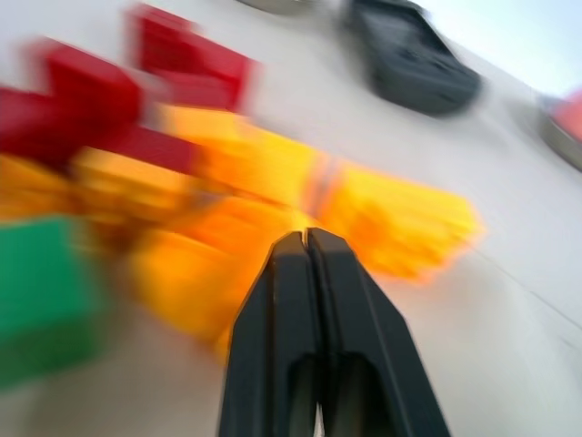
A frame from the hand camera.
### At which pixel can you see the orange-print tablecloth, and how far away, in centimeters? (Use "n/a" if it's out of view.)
n/a

### Please tell me the depth of the green block as seen from the camera. Give it in centimeters. (Use "n/a" if it's out of view.)
9.3 centimeters

### I'd like the distance from the camera to the surface at (x=76, y=366). Give it in centimeters.
11.1 centimeters

### Depth ordering question: the surface at (x=275, y=169) in front of the surface at (x=159, y=186) relative to the camera?
nope

